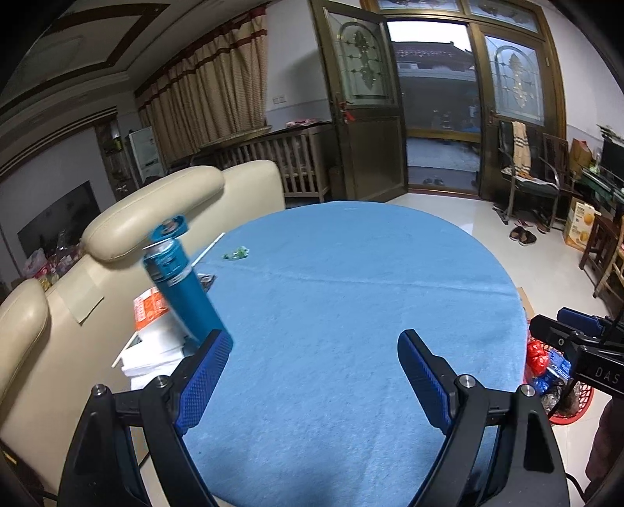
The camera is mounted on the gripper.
What is the depth value of the spot at x=321, y=86?
2.150 m
Which is at a greater distance from the camera, the spot at x=240, y=454 or the spot at x=501, y=253?
The spot at x=501, y=253
Could you check if the spot at x=453, y=131 is closer to the camera than 3.2 m? True or false?
True
Please report how much more distance separates the camera from the spot at x=225, y=250 than from the spot at x=115, y=364.
0.333 m
How far does the spot at x=321, y=86 sit from the spot at x=501, y=253?
2.483 m
Where along the depth axis is the spot at x=189, y=314, counting from the camera?
0.313 m
how far is it the spot at x=225, y=250 to the spot at x=240, y=454
0.580 m
Distance between the spot at x=189, y=314 and the spot at x=115, y=364 please
0.307 m
